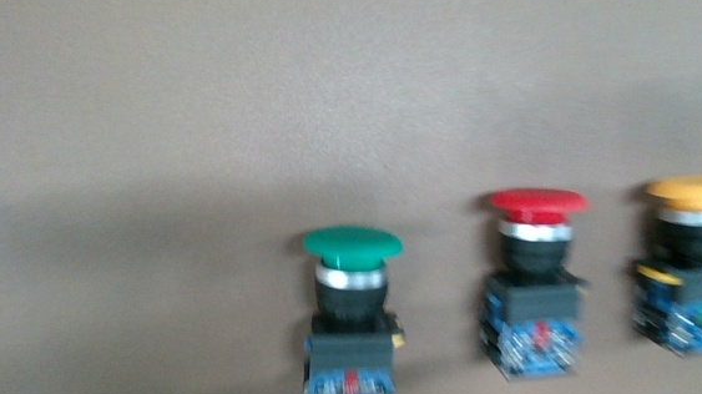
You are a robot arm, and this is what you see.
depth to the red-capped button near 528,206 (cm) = 18.6
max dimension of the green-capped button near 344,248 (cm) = 3.5
